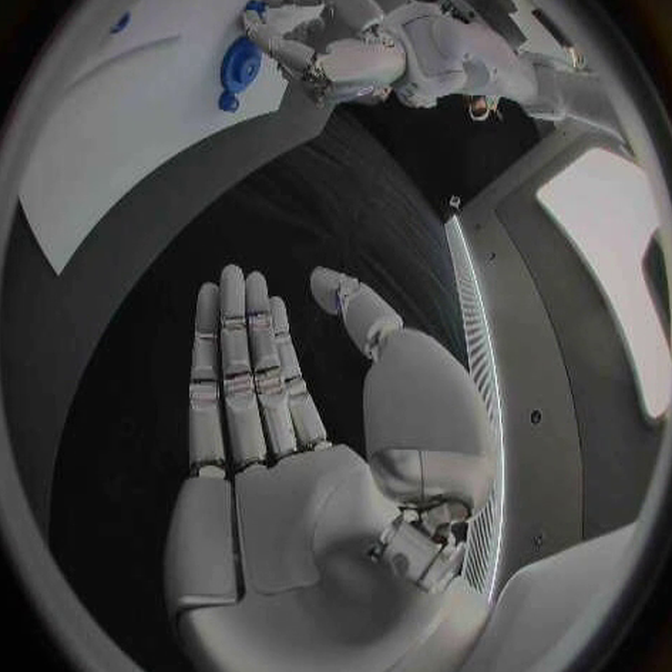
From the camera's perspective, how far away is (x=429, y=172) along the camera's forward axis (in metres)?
2.322

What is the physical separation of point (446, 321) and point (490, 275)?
841 millimetres

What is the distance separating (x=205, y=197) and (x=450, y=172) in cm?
329.3

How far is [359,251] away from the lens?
1.007 metres

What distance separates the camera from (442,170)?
2.220m

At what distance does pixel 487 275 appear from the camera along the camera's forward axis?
168.1 centimetres

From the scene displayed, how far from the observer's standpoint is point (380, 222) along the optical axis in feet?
4.200

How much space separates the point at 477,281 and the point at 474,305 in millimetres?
278

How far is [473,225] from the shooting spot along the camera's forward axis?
2.154m

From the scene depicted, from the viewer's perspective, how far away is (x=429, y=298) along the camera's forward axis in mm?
1401

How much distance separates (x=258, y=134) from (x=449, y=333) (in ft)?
5.471

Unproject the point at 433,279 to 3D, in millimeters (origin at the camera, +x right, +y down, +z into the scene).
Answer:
(890, -410, 1584)

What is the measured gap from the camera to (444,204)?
261.9 centimetres

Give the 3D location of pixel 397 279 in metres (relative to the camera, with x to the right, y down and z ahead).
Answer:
(0.399, -0.290, 1.173)

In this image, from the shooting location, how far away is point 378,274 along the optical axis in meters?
1.055

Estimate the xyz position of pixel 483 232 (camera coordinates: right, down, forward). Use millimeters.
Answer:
(1931, -1079, 1928)
